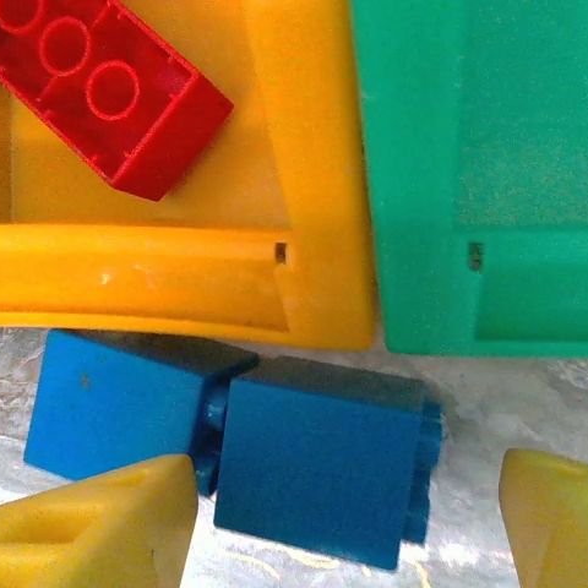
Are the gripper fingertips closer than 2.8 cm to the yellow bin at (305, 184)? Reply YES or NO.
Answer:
NO.
